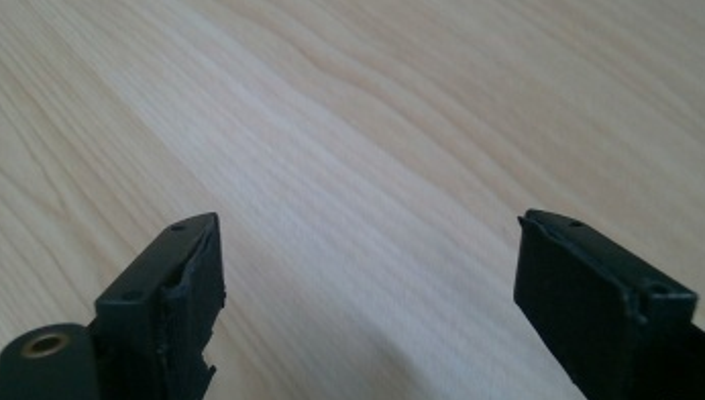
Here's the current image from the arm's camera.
* **farther one between the surface at (646, 137) and the surface at (634, 384):** surface at (646, 137)
* **farther one between the surface at (282, 19) and the surface at (274, 390):** surface at (282, 19)
* **farther one between the surface at (131, 1) and the surface at (618, 94):** surface at (618, 94)
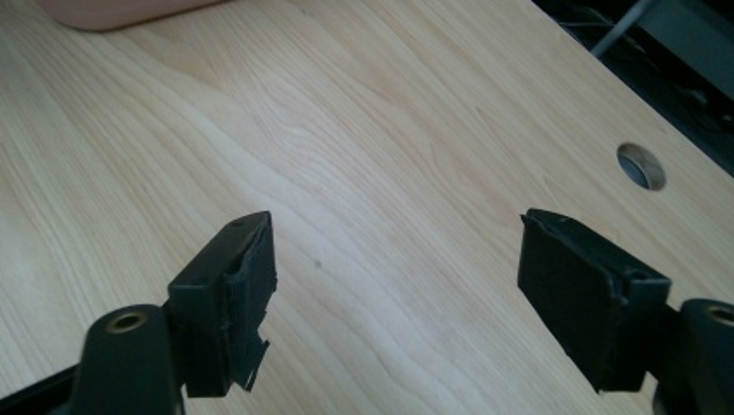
* **farther one between the surface at (525, 42) and the surface at (173, 317):** surface at (525, 42)
* **farther one between the surface at (572, 343) and the surface at (385, 130):** surface at (385, 130)
* **farther one between the surface at (156, 261) and the surface at (208, 28):** surface at (208, 28)
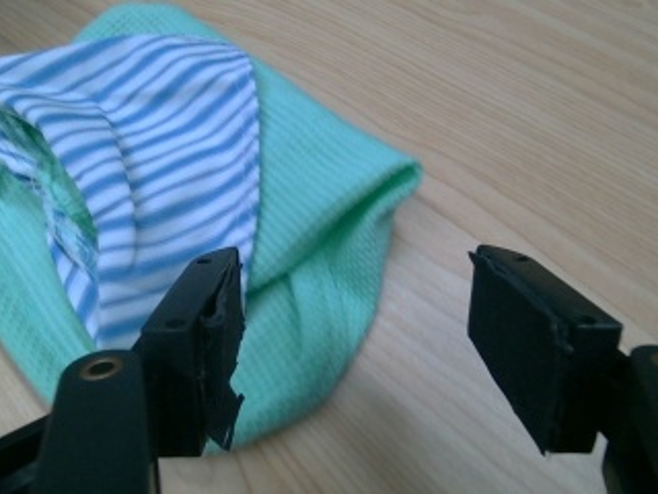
* **farther one between the surface at (529, 375) and the surface at (617, 178):** surface at (617, 178)
